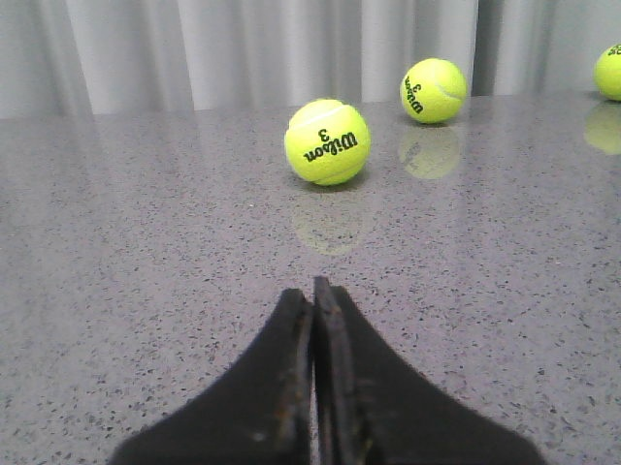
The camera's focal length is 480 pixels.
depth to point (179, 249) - 29.7 cm.
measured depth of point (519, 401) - 18.2 cm.
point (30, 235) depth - 32.6 cm.
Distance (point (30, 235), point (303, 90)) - 36.7 cm.
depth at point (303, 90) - 59.8 cm.
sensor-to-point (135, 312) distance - 24.3 cm.
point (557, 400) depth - 18.1 cm.
